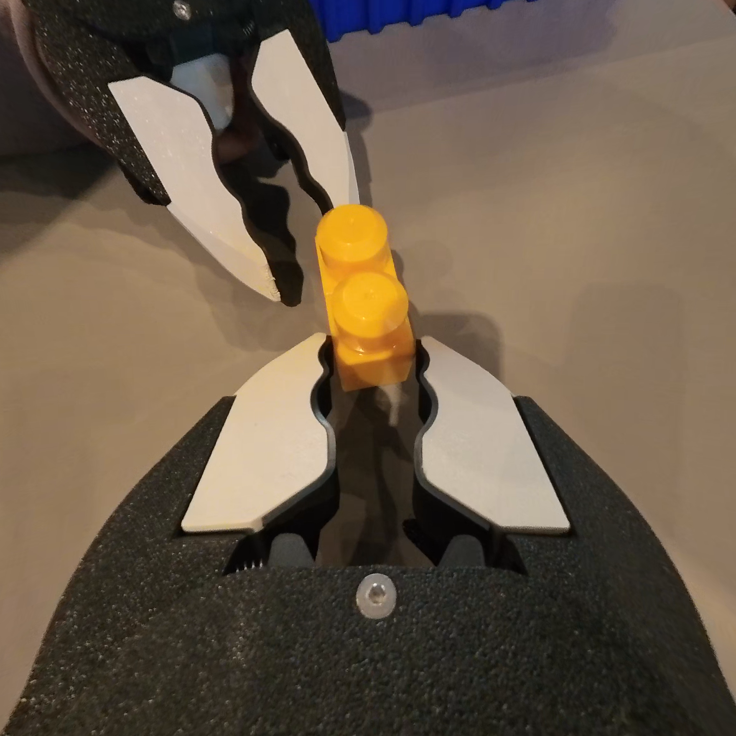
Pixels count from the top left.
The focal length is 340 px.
### Which of the block at pixel [366, 293] and the point at [299, 456] is at the greater distance from the camera?
I'd go with the block at pixel [366, 293].

### Using depth, how far is the block at pixel [366, 293] from the point at [110, 378]?
I'd say 14.4 centimetres.

### For this image, determine the depth of the point at [615, 227].
Depth: 18.8 centimetres.

### Of the point at [55, 53] and the point at [149, 258], is the latter farther from the camera?
Yep.

### From this vantage point, how far off is the point at [228, 94]?
Looks like 15.5 centimetres.

